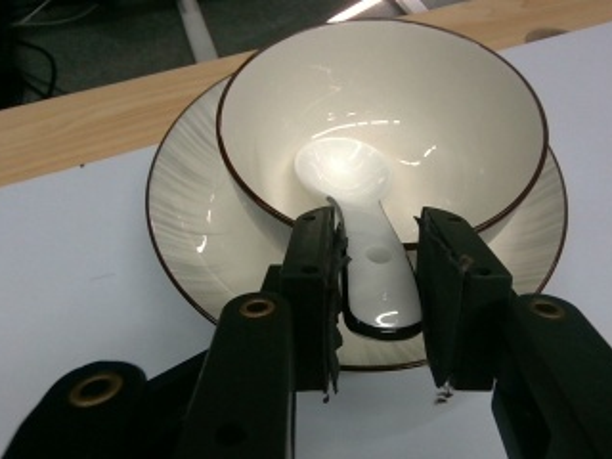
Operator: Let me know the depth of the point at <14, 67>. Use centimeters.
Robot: Roughly 132.5 cm
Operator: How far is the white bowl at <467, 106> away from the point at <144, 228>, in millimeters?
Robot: Roughly 160 mm
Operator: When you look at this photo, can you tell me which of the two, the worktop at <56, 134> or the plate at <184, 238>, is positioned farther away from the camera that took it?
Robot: The worktop
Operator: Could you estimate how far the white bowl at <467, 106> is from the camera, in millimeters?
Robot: Roughly 167 mm
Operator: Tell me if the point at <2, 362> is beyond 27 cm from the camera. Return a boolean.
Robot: False
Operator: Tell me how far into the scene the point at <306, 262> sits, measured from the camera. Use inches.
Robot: Roughly 3.1 in
